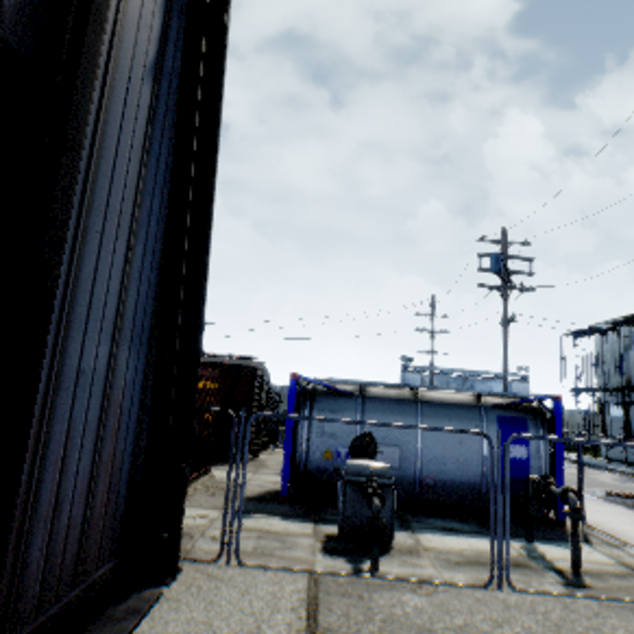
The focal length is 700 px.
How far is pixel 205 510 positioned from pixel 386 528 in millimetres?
4203

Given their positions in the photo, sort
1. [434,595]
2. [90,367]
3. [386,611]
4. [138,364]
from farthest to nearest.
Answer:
[434,595] > [386,611] > [138,364] > [90,367]

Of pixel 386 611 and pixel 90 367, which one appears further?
pixel 386 611

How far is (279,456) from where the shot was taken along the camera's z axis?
104 feet

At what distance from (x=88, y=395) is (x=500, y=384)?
6380cm

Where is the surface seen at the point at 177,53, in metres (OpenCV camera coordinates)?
(-1.50, -2.82, 6.98)

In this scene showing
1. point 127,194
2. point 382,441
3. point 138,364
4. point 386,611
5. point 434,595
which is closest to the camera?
point 127,194

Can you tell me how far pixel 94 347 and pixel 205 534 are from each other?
28.1 ft

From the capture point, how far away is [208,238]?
315 inches

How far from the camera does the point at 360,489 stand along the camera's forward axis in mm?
13862

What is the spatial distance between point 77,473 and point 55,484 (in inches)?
17.5

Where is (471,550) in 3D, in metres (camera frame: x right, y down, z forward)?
(2.84, 4.11, 14.16)

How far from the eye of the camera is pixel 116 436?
21.3 ft

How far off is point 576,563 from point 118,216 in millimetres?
10486

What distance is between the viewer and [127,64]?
17.7 ft

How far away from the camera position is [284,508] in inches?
676

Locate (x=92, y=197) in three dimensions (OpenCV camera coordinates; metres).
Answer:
(-1.66, -0.90, 5.02)

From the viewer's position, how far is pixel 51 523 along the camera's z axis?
5.12 meters

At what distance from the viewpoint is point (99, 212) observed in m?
5.21

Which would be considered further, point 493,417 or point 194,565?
point 493,417

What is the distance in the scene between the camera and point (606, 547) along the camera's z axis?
51.6 feet

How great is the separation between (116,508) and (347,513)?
24.9 ft
